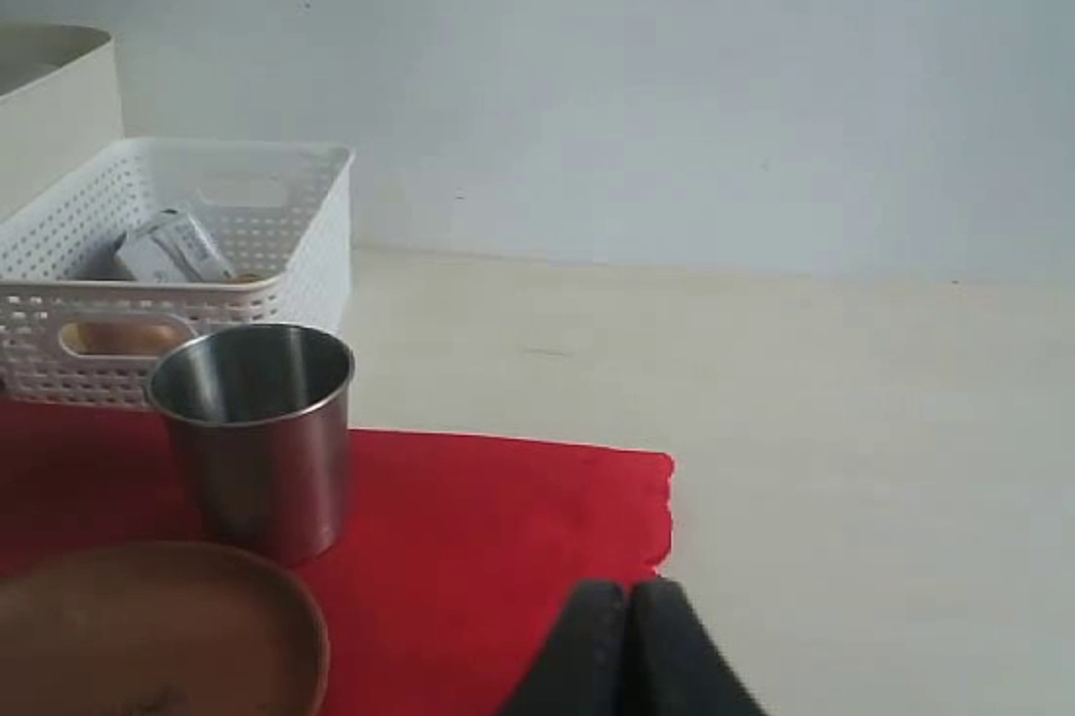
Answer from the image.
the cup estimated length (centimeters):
9.3
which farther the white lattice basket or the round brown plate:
white lattice basket
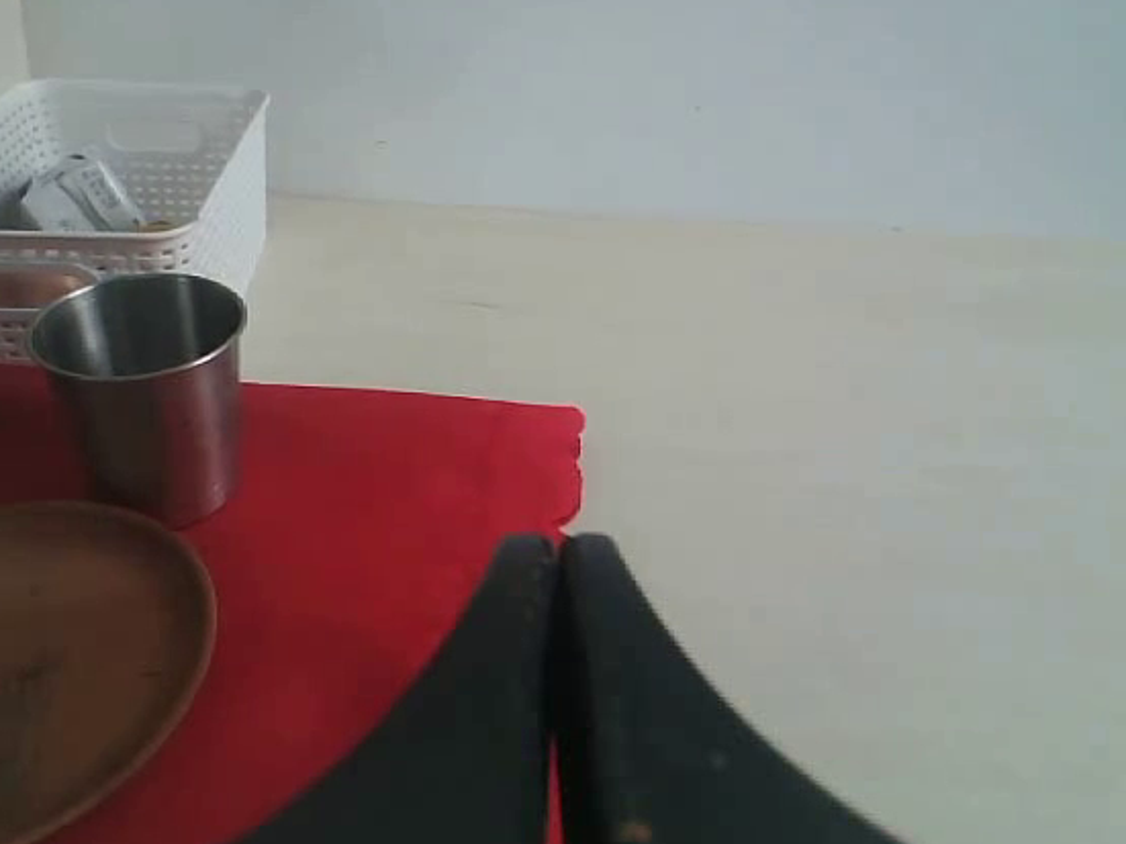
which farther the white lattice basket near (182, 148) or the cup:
white lattice basket
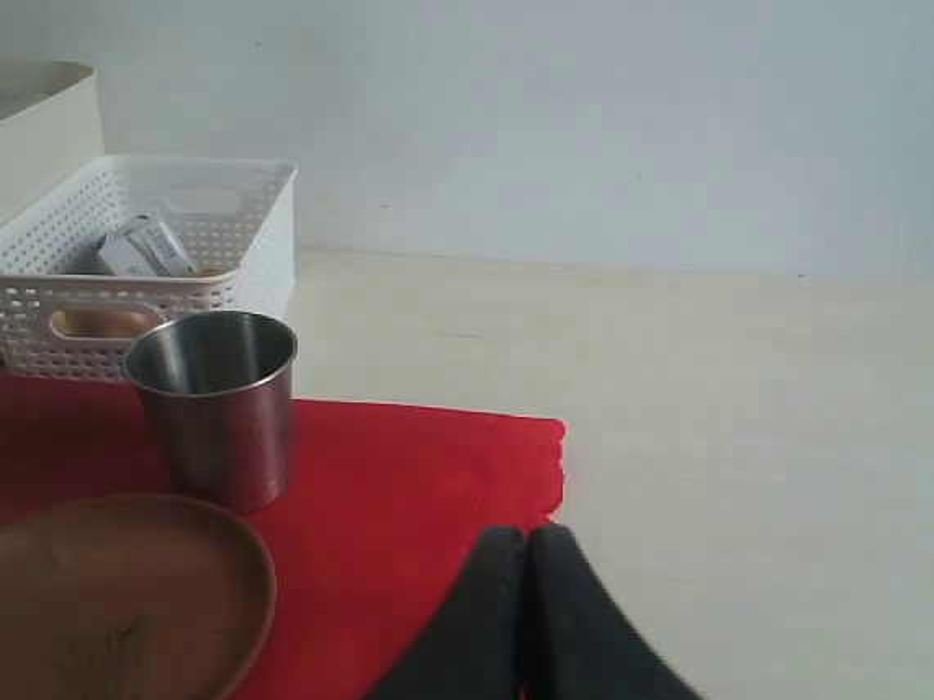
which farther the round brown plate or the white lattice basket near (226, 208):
white lattice basket
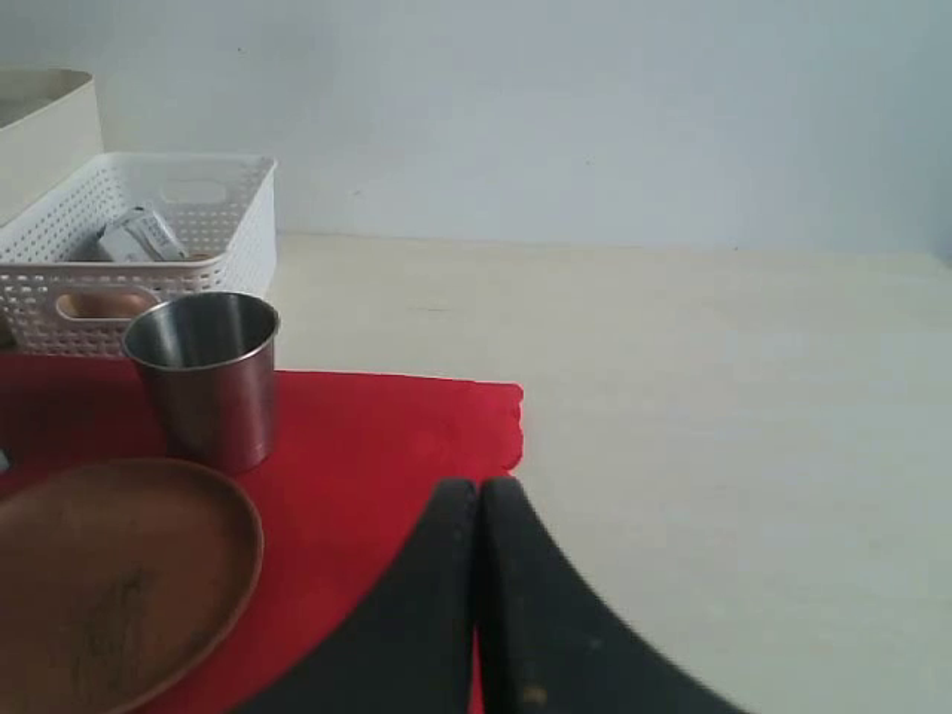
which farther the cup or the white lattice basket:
white lattice basket
